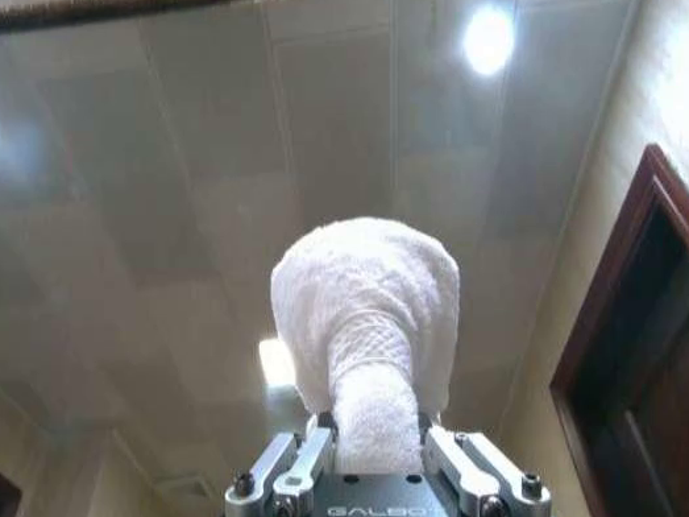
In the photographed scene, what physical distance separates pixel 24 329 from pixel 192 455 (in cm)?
86.1

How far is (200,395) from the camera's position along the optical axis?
1.798 metres

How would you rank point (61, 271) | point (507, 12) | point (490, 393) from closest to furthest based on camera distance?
1. point (507, 12)
2. point (61, 271)
3. point (490, 393)

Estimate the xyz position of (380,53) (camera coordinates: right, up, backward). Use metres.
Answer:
(0.089, 0.384, -1.088)

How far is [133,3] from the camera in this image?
2.350ft

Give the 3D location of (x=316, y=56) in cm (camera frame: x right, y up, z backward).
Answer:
(-6.8, 37.4, -107.6)

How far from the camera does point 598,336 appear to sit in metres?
1.300

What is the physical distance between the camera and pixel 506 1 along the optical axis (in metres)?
1.049

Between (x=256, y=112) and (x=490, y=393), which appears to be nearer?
(x=256, y=112)

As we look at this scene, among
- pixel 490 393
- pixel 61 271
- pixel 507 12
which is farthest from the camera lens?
pixel 490 393

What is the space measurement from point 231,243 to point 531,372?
130.8cm

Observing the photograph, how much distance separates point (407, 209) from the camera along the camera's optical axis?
1361 millimetres

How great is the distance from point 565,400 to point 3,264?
1.894 meters

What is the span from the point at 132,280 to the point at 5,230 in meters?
0.351

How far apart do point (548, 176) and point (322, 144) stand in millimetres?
716

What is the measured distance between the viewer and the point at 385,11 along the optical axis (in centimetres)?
103.5

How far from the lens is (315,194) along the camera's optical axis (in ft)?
4.261

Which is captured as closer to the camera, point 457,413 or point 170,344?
point 170,344

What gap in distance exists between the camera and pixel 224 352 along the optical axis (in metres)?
1.663

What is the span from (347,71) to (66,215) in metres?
0.876

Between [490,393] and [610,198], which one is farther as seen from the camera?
[490,393]

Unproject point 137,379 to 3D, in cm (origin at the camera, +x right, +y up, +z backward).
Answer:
(-82.6, -36.1, -170.1)

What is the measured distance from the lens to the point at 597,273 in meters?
1.272
